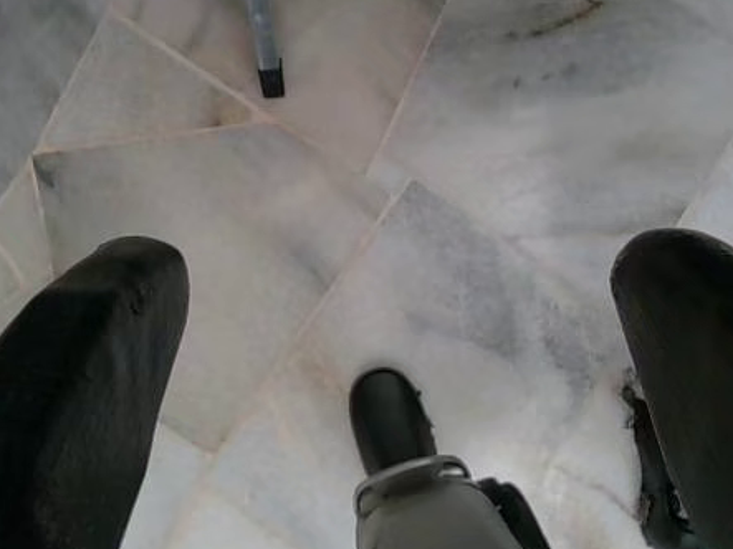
**Question:** What depth does the camera see the point at (336, 2) at? Tell me briefly.
**Answer:** The camera is separated from the point at (336, 2) by 65.9cm.

**Question:** Estimate the real-world distance between the point at (336, 2) and the point at (369, 32). Use a full sentence.
**Answer:** The straight-line distance between the point at (336, 2) and the point at (369, 32) is 4.5cm.

**Question:** Tell me the distance from the viewpoint to the point at (488, 399). Tell me briefly.
**Answer:** The scene depth at the point at (488, 399) is 65.6cm.

**Question:** Tell me the distance between the camera and the point at (320, 369). Use a full sentence.
**Answer:** In this image, the depth of the point at (320, 369) is roughly 64.9cm.

**Question:** Measure how far the point at (272, 483) and the point at (709, 245) are from each other. Use a full sentence.
**Answer:** From the point at (272, 483) to the point at (709, 245) it is 60.5cm.

**Question:** Please report the distance between the lens and the point at (709, 245). Use a full sentence.
**Answer:** The image puts the point at (709, 245) at a depth of 9.0cm.

**Question:** Say the depth of the point at (272, 483). Use a full sentence.
**Answer:** In this image, the depth of the point at (272, 483) is roughly 64.5cm.

**Question:** Judge whether the point at (369, 32) lies more than 100cm away from the camera. (yes/no)
**Answer:** no

